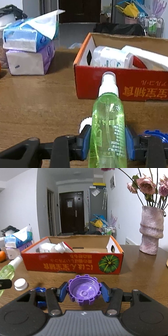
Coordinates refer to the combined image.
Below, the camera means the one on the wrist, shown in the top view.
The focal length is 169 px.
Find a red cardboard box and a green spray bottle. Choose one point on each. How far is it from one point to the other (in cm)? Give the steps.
Red cardboard box: at (154, 90), depth ≈ 30.5 cm
Green spray bottle: at (108, 133), depth ≈ 12.8 cm
Difference in the image plane ≈ 9.0 cm
Depth difference = 30.5 - 12.8 = 17.7 cm
Distance = √(difference in the image plane² + depth difference²) = √(9.0² + 17.7²) = 19.9 cm
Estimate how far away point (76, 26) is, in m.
4.075
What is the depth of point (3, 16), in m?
0.368
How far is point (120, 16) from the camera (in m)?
2.759
